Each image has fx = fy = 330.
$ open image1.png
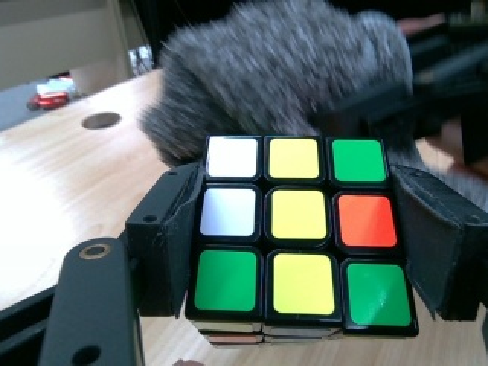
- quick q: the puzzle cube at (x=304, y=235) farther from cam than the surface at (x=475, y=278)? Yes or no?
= yes
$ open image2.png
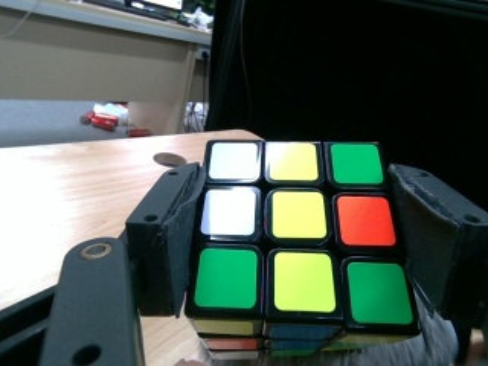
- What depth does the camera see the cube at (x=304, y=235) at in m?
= 0.092
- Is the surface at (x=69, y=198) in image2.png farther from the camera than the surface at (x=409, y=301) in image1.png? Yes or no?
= yes
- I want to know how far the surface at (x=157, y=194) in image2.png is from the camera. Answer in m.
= 0.085
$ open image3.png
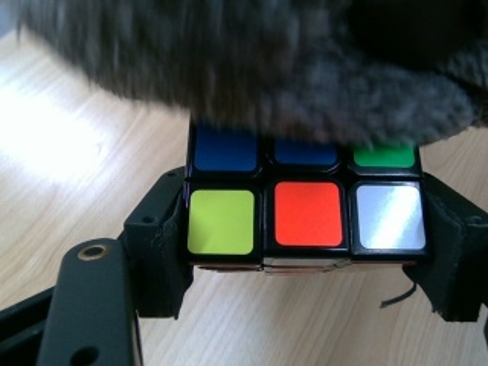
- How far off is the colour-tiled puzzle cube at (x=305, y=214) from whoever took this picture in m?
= 0.065
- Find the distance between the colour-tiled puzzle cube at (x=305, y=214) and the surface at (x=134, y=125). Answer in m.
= 0.227
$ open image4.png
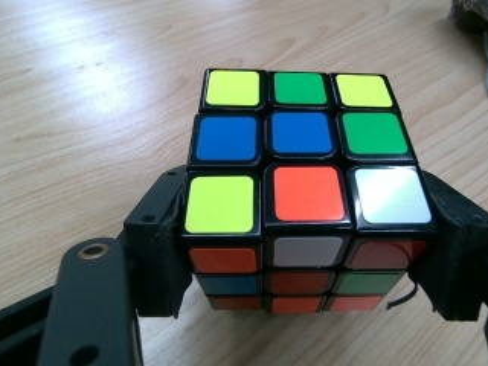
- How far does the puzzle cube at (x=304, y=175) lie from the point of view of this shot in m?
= 0.074
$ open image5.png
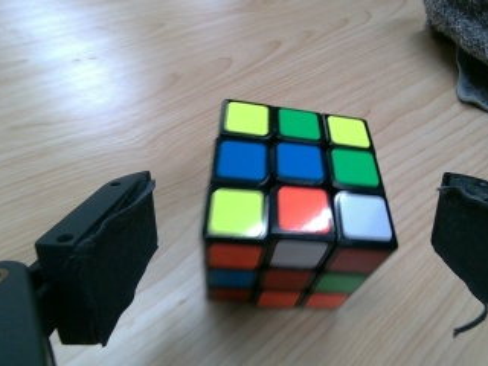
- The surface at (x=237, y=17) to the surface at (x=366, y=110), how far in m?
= 0.139
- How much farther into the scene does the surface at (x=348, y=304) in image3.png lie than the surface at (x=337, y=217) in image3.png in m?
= 0.095
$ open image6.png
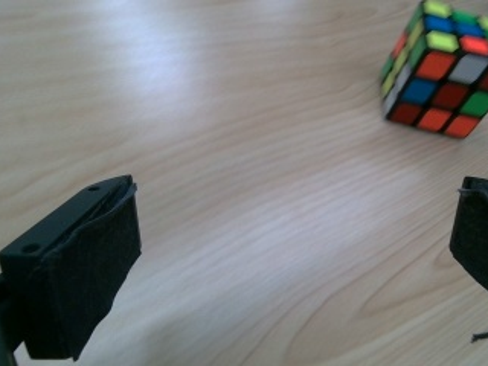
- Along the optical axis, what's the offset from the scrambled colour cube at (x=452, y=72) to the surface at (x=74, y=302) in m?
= -0.115
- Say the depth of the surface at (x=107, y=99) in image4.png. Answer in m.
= 0.194
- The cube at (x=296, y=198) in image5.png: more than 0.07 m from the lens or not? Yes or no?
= yes
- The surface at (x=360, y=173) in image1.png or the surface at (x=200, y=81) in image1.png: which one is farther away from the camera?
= surface at (x=200, y=81) in image1.png
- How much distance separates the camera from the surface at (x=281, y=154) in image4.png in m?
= 0.078
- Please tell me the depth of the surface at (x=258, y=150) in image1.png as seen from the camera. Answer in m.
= 0.103
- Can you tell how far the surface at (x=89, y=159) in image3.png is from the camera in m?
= 0.252
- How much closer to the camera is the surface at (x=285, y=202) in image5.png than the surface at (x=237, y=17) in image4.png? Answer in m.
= 0.174
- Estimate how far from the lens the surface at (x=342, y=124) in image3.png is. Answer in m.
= 0.069
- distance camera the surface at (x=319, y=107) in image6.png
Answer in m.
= 0.220
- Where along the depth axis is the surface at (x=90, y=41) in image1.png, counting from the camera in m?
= 1.673
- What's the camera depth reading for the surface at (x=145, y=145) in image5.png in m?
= 0.180
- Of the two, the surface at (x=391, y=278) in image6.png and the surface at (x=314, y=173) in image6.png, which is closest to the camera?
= surface at (x=391, y=278) in image6.png
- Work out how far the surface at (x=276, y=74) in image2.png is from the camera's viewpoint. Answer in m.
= 1.346
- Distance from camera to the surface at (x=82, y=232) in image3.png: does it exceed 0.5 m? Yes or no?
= no
